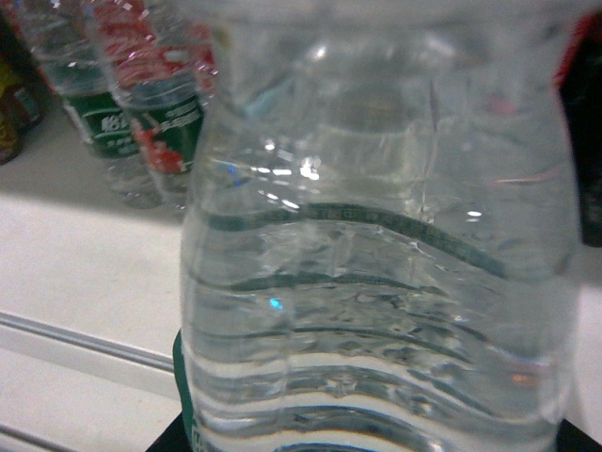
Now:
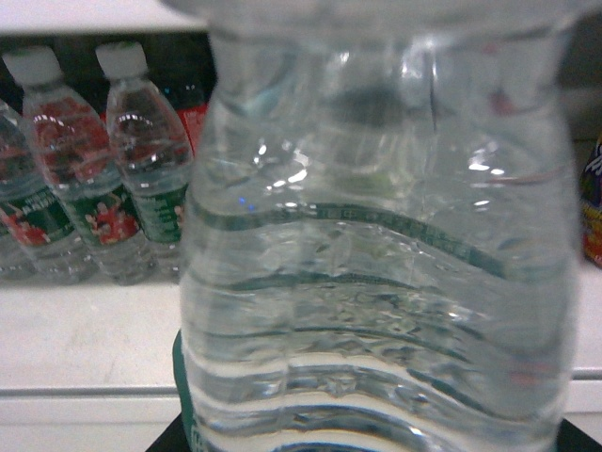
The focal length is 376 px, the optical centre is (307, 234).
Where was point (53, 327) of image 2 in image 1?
[175, 277]
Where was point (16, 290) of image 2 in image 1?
[138, 222]
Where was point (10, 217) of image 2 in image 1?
[147, 135]
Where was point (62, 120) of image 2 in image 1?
out of view
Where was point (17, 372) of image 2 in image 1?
[135, 325]
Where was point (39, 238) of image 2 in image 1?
[174, 166]
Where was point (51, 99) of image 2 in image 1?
out of view
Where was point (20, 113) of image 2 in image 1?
out of view
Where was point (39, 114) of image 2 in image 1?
out of view
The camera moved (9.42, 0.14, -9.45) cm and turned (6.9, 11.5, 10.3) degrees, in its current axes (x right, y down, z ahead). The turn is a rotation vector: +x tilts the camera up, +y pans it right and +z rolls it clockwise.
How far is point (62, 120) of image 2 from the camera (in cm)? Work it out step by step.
In image 1: out of view, so can't triangulate
Depth ≈ 28.4 cm
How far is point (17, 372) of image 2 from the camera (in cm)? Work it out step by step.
In image 1: (135, 325)
Lens distortion: small
With the camera's turn undone = (135, 325) rotated by (-6.9, -11.5, -10.3) degrees = (50, 432)
Disparity in y = 432 − 372 = 60 px
Pixels from centre = 432 − 234 = 198 px
Depth = (focal length × move down − pixels from centre × move ahead) / disparity = (376 × 0.14 − 198 × (-9.45)) / 60 = (52.64 − (-1871.1)) / 60 = 1923.74 / 60 = 32.1 cm
